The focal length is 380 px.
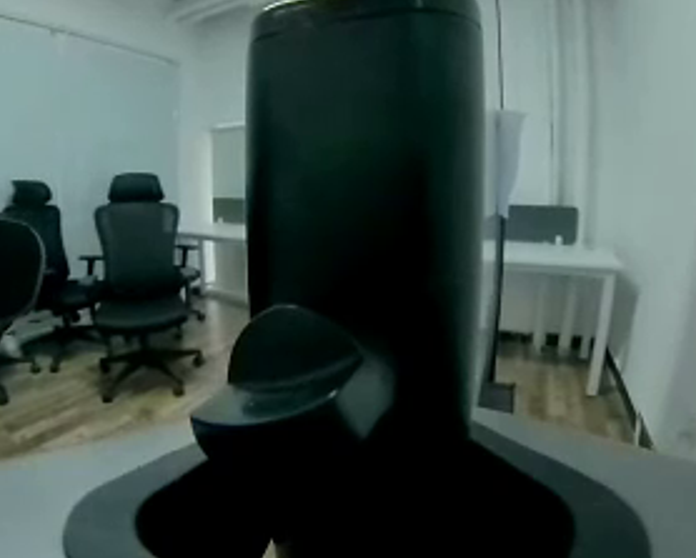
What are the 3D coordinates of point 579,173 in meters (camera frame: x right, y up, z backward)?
(1.523, 0.653, -2.156)

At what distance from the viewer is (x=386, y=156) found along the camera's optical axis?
6.3cm

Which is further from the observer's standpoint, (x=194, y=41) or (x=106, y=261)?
(x=194, y=41)

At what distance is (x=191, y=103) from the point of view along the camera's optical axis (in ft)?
10.683

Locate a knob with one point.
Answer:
[286, 361]

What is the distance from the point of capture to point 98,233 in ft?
6.544

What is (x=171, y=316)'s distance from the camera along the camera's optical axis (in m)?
1.881

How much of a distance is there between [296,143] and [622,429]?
2.058m

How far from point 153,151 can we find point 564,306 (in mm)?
3475

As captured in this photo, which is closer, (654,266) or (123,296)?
(654,266)

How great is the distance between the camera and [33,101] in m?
2.023

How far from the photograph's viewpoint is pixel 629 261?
1.827 meters

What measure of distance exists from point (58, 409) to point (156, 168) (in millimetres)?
2181

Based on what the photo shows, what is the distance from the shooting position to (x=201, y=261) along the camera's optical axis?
3545 mm

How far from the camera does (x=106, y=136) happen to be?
8.507 ft

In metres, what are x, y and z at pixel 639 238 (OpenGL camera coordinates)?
(1.538, 0.163, -1.677)

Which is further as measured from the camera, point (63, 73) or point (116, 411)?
point (63, 73)

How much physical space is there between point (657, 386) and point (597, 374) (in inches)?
19.55
